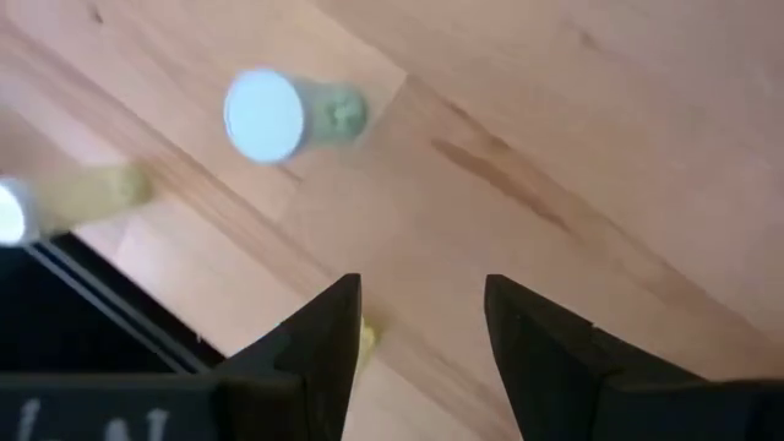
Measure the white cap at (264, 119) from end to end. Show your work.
Actual size: about 2.6 cm
Edges: (264, 69), (264, 162)
Apparent size = 162 - 69 = 93 px
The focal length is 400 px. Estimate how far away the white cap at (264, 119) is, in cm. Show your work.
Distance from the camera = focal length * actual size / apparent size = 400 * 2.6 / 93 = 11.2 cm
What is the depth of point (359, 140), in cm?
17.4
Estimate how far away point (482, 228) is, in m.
0.170
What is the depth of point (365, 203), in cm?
18.1
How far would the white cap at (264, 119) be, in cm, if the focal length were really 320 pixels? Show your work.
Distance from the camera = focal length * actual size / apparent size = 320 * 2.6 / 93 = 8.9 cm
